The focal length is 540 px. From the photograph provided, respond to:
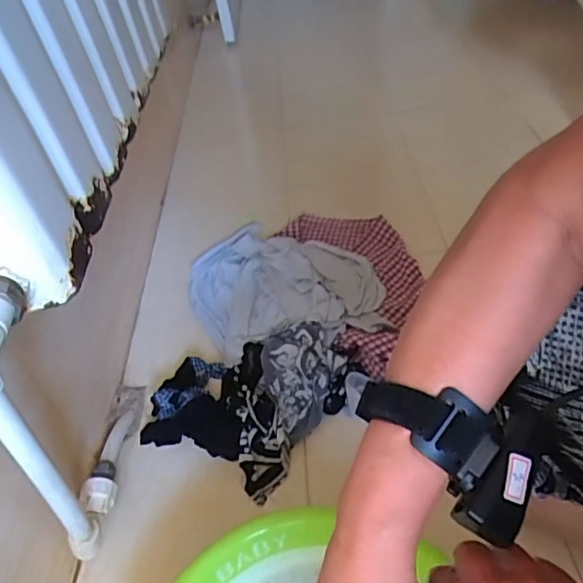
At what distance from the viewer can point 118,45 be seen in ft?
2.452

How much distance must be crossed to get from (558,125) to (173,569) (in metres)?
1.630

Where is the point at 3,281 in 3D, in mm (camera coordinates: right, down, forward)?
(-247, -9, 468)

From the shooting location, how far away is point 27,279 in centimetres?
48.4

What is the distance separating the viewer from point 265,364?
82.1 cm

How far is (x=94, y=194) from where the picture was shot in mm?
587

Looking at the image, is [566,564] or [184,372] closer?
[566,564]

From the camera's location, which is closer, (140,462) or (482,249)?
(482,249)

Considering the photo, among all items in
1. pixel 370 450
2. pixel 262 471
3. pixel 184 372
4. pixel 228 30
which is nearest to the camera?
pixel 370 450

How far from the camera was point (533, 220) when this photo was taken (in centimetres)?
27.6

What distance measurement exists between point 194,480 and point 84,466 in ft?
0.516

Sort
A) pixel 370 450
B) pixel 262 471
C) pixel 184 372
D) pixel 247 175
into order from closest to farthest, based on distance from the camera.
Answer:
pixel 370 450, pixel 262 471, pixel 184 372, pixel 247 175

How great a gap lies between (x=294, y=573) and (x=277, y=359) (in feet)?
1.001

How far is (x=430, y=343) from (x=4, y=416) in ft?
1.240

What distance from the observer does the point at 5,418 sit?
472 millimetres

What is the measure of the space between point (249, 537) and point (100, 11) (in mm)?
673

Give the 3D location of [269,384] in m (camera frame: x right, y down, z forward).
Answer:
(-0.033, 0.138, 0.809)

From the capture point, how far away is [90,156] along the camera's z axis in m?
0.604

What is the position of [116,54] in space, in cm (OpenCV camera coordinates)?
(-23.7, -32.2, 74.0)

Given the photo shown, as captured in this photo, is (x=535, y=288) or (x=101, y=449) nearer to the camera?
(x=535, y=288)

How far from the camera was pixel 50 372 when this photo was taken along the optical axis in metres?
0.715

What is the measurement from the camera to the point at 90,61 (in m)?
0.649

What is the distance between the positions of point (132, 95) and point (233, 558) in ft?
2.036
